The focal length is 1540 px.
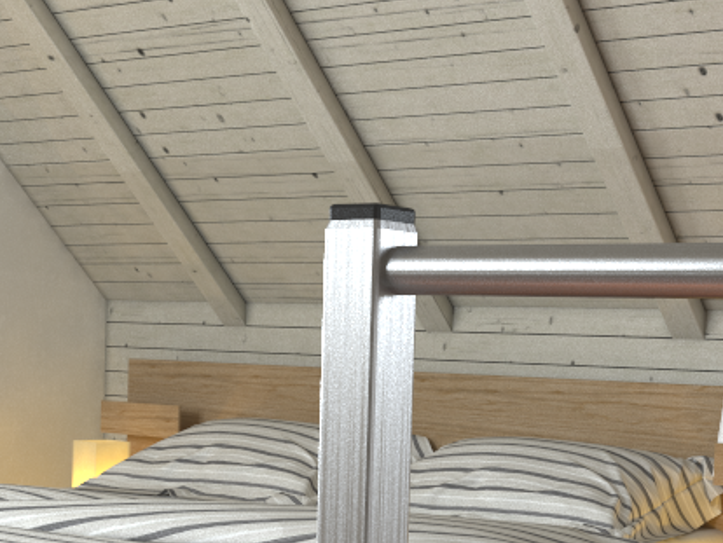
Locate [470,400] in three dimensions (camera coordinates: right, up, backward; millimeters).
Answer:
(222, -263, -3116)

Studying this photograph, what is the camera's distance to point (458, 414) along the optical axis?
3132mm

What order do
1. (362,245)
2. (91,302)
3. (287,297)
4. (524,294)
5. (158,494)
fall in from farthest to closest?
(91,302)
(287,297)
(158,494)
(362,245)
(524,294)

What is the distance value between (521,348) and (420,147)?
1.59ft

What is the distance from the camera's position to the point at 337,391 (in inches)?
29.0

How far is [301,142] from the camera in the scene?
124 inches

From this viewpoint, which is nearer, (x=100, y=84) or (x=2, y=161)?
(x=100, y=84)

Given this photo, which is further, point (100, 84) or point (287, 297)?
point (287, 297)

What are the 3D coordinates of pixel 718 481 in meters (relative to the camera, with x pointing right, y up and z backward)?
(0.63, -0.37, -2.66)

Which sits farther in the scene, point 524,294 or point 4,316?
point 4,316

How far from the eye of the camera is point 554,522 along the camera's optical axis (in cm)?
258

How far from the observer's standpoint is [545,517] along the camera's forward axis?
259 centimetres

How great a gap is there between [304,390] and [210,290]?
0.38m

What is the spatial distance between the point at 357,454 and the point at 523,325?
2.46 metres

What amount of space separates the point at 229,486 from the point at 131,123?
2.74 feet

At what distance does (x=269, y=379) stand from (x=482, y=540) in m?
1.37

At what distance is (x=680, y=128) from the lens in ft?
8.60

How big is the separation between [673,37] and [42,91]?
153 centimetres

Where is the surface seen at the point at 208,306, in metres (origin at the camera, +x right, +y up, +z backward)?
(-0.36, -0.09, -3.75)

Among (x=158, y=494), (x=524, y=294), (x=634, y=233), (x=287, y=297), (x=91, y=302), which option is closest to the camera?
(x=524, y=294)

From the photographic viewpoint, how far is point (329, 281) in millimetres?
745

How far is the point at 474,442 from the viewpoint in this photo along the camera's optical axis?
9.40 feet

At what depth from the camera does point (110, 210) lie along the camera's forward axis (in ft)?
12.0
